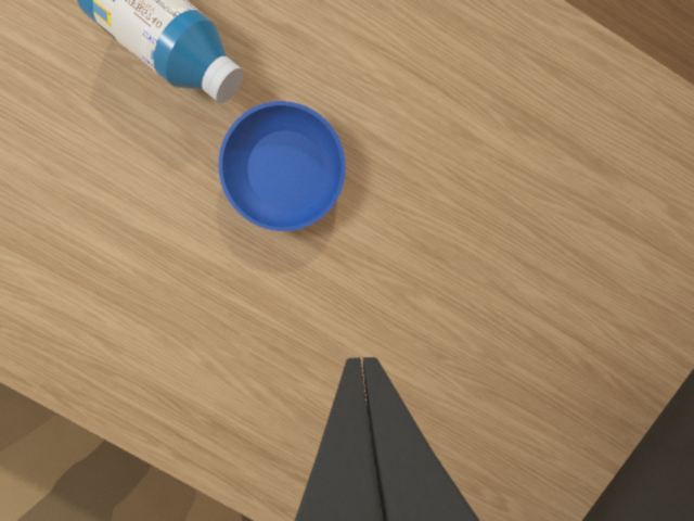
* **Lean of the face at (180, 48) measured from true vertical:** 57 degrees
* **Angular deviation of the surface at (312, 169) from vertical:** 90 degrees
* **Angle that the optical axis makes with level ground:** 83 degrees
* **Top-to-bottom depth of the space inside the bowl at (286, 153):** 1.9 cm
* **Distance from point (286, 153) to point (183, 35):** 10.4 cm
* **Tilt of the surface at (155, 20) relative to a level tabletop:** 1 degree
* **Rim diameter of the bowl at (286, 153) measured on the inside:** 9.2 cm
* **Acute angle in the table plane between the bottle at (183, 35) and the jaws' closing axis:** 41 degrees
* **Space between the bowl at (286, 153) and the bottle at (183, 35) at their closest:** 1.8 cm
